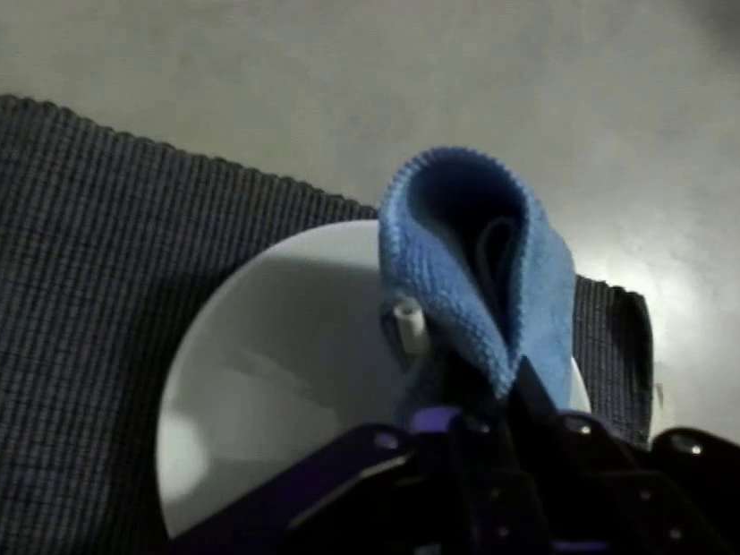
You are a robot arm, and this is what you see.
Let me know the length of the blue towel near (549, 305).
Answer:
Around 0.063 meters
